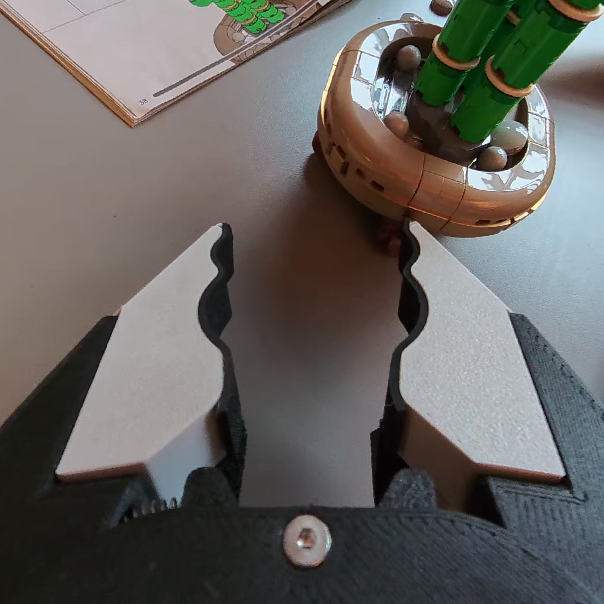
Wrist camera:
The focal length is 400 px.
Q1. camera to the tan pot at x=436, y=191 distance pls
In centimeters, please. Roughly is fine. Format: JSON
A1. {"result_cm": 14}

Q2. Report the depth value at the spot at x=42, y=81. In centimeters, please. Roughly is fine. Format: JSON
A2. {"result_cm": 18}

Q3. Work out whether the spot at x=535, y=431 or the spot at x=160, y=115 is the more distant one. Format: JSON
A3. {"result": "spot at x=160, y=115"}

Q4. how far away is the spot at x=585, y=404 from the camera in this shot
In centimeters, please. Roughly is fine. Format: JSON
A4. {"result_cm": 7}

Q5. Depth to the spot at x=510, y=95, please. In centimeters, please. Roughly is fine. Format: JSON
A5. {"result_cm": 12}

